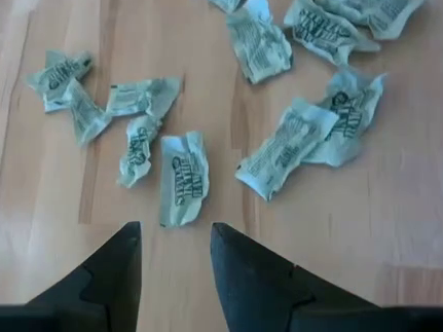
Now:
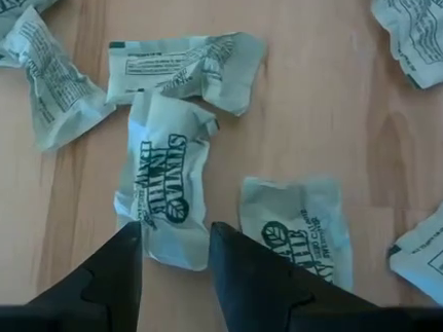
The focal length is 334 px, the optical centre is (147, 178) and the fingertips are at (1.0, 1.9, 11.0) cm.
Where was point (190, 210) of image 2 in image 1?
[145, 157]
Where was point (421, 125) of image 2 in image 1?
[258, 103]
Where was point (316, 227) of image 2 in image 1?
[193, 156]
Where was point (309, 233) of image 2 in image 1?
[190, 159]
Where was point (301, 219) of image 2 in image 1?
[187, 153]
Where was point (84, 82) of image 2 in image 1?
[98, 110]
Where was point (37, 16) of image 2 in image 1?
[76, 82]
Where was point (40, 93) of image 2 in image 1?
[78, 117]
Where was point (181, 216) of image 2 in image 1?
[141, 161]
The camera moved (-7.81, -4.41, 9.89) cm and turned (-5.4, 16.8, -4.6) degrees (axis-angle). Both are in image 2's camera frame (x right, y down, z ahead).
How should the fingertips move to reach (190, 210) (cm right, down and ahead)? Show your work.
Same point in image 1: (145, 157)
Lens distortion: small
Corrected for the turn = (145, 157) rotated by (5.4, -16.8, 4.6) degrees = (47, 119)
Disparity in x = 47 - 190 = -143 px
Pixels from centre = 47 - 147 = -100 px
Depth = (focal length · move right - pixels from centre · move ahead) / disparity = (334 · (-7.81) - (-100) · 9.89) / (-143) = (-2608.54 - (-989)) / (-143) = -1619.54 / (-143) = 11.3 cm
Right of the camera = (x - centre x) · depth / focal length = (190 - 147) · 11.3 / 334 = 1.5 cm
Down from the camera = (y - centre y) · depth / focal length = (210 - 178) · 11.3 / 334 = 1.1 cm
Offset = (right, down, depth) - fingertips = (1.5, 1.1, 11.3) - (1.0, 1.9, 11.0) = (0.5, -0.8, 0.3) cm
Is that point where the fingertips would close? maybe
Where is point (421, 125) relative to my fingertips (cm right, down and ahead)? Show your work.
Same point in image 1: (258, 103)
Lens distortion: small
Corrected for the turn = (258, 103) rotated by (5.4, -16.8, 4.6) degrees = (164, 79)
Disparity in x = 164 - 421 = -257 px
Pixels from centre = 164 - 147 = 17 px
Depth = (focal length · move right - pixels from centre · move ahead) / disparity = (334 · (-7.81) - 17 · 9.89) / (-257) = (-2608.54 - 168.13) / (-257) = -2776.67 / (-257) = 10.8 cm
Right of the camera = (x - centre x) · depth / focal length = (421 - 147) · 10.8 / 334 = 8.9 cm
Down from the camera = (y - centre y) · depth / focal length = (125 - 178) · 10.8 / 334 = -1.7 cm
Offset = (right, down, depth) - fingertips = (8.9, -1.7, 10.8) - (1.0, 1.9, 11.0) = (7.9, -3.6, -0.2) cm
Is that point where the fingertips would close? no
